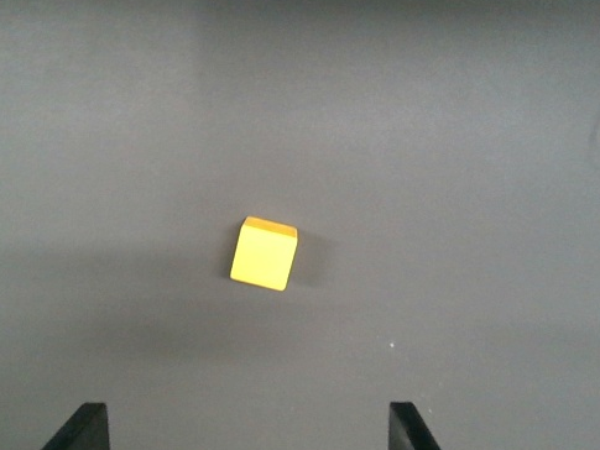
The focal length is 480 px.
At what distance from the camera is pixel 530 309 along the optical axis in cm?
47.8

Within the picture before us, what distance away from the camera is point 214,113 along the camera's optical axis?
43.8cm

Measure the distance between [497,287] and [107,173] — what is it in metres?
0.39

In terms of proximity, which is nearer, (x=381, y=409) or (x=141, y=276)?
(x=141, y=276)

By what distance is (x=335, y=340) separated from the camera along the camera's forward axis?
477 mm

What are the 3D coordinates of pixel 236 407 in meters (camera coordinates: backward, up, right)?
(-0.486, -0.190, -0.066)

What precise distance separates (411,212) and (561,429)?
0.28 m

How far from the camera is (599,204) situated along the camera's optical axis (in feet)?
1.52

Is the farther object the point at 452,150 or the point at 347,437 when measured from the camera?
the point at 347,437

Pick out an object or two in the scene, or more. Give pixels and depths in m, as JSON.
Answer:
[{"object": "block", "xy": [262, 254], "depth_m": 0.409}]

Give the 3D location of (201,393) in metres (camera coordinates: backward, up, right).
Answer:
(-0.482, -0.175, -0.103)

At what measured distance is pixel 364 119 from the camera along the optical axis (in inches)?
17.47

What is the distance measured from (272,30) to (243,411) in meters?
0.37

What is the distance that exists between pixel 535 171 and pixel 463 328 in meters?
0.16

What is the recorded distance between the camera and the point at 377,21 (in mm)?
430

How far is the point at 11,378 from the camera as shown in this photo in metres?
0.47

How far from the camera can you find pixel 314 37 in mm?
431
